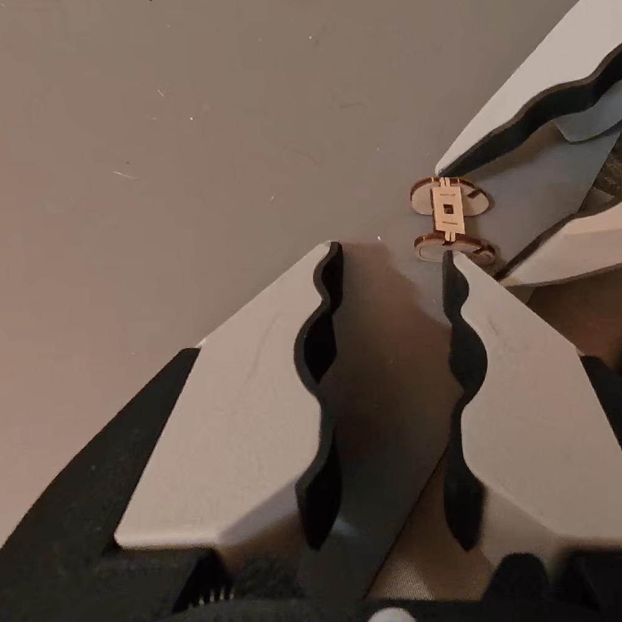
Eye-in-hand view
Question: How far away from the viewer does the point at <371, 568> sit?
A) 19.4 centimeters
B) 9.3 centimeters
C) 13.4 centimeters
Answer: C

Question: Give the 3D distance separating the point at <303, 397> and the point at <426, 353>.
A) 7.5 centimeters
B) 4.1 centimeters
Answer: A

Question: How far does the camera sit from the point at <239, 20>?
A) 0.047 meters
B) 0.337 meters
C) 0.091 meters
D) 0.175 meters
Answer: D

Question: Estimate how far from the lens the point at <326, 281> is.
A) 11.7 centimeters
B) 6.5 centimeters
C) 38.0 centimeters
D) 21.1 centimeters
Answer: A

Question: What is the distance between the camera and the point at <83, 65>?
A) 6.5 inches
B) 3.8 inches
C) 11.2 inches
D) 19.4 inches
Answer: A

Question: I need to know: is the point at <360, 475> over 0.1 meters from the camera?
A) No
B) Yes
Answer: B

